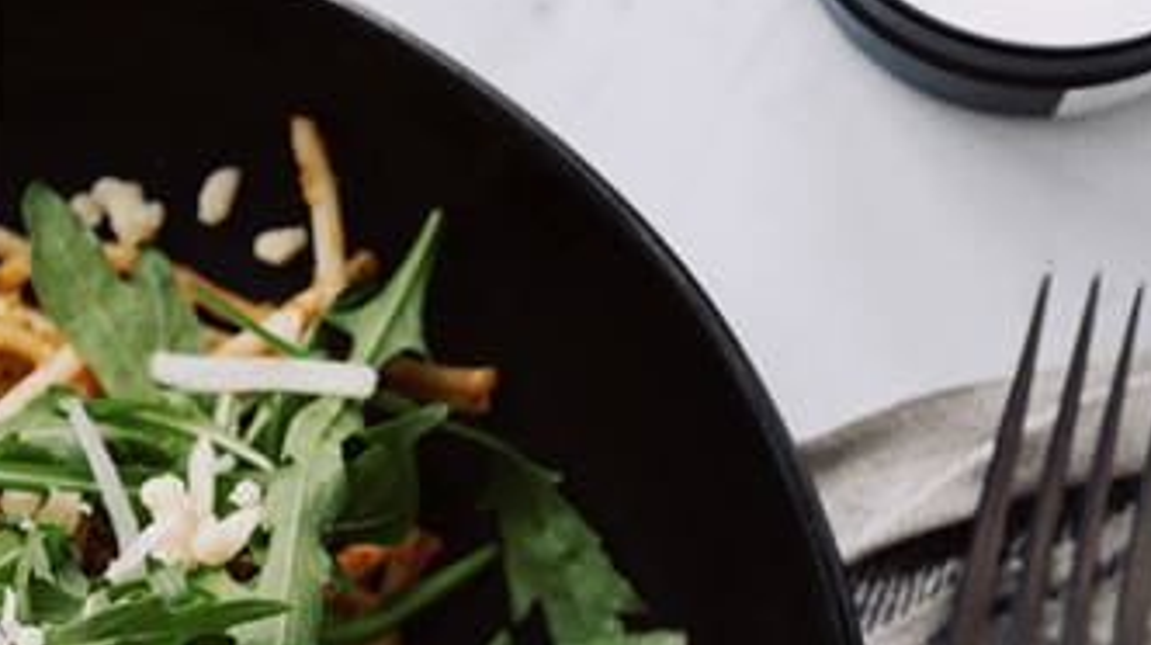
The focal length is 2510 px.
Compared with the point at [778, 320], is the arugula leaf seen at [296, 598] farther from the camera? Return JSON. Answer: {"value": false}
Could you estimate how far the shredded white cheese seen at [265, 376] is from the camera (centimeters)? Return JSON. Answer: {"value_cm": 29.3}
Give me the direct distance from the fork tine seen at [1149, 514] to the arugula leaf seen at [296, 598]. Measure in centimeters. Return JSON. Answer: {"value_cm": 11.0}
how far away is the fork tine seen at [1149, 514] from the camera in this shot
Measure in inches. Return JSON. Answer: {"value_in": 12.7}
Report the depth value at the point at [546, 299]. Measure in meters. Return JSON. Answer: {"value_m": 0.311}
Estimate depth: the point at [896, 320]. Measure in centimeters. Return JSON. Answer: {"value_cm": 32.9}
